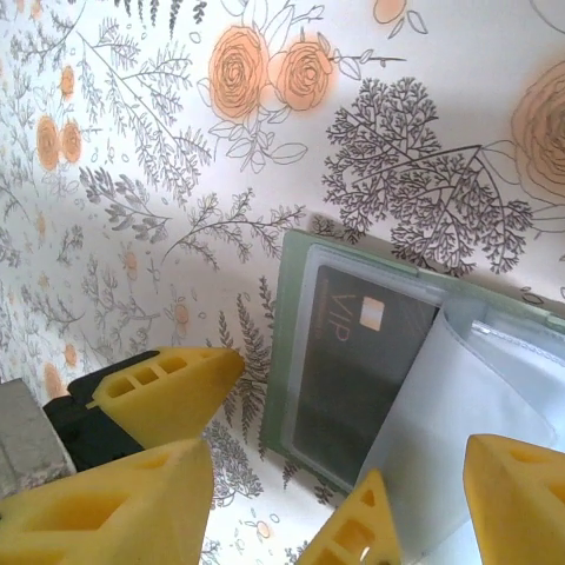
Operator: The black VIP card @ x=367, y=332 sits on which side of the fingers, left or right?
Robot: right
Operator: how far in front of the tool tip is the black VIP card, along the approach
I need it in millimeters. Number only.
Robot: 73
